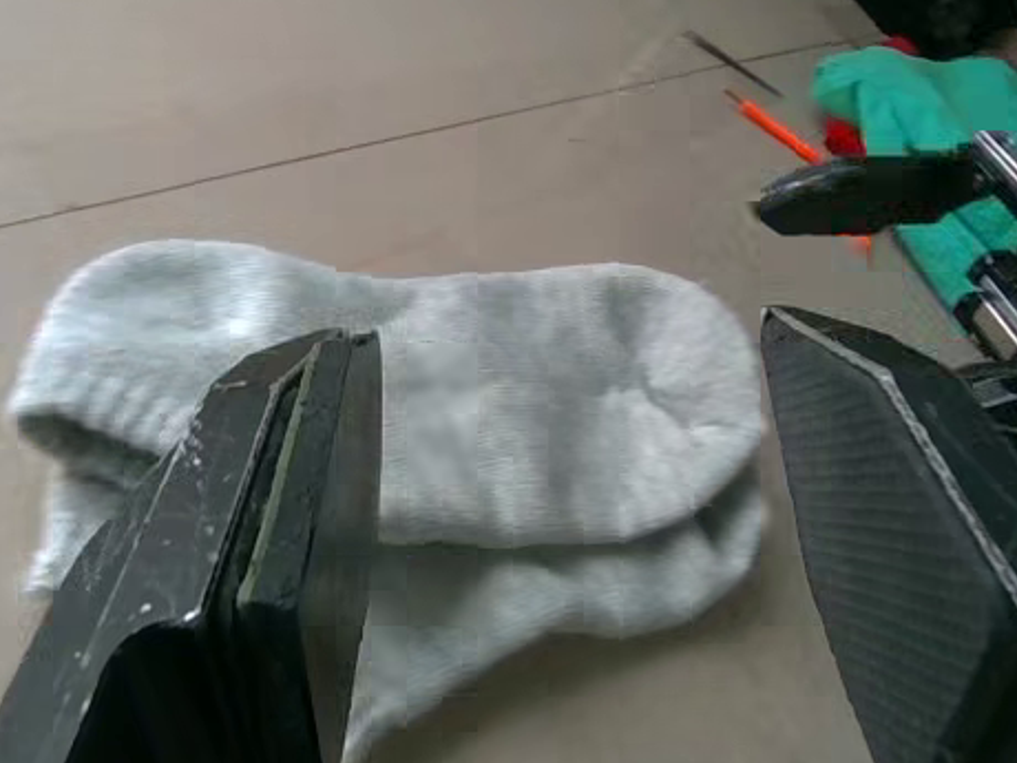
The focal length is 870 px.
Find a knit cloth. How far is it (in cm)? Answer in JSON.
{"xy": [573, 408], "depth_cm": 22.4}
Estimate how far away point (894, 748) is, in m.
0.07
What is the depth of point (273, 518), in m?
0.06
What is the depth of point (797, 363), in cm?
9.2
